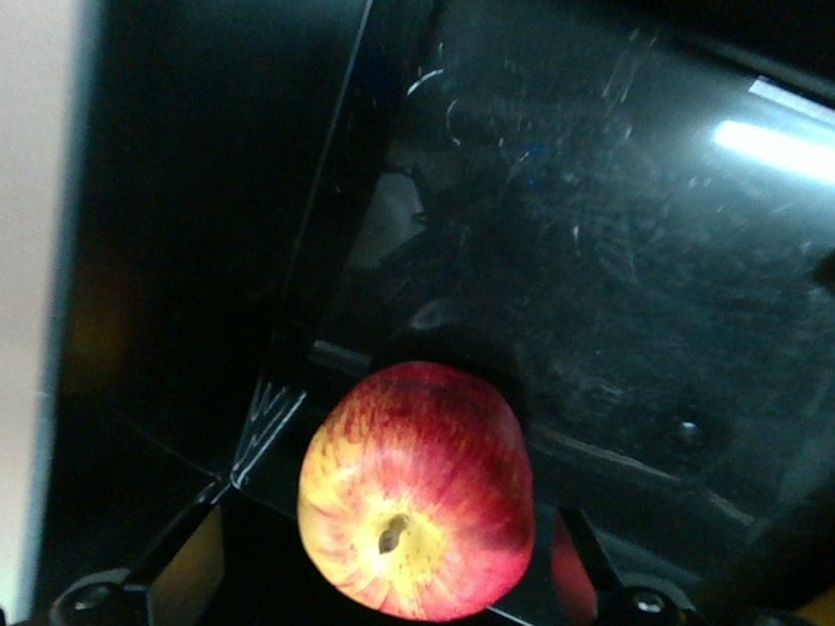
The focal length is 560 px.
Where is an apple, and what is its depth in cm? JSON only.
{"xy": [416, 506], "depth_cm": 14.5}
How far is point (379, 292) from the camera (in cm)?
19.8
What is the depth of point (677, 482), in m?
0.199
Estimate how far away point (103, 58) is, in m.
0.091
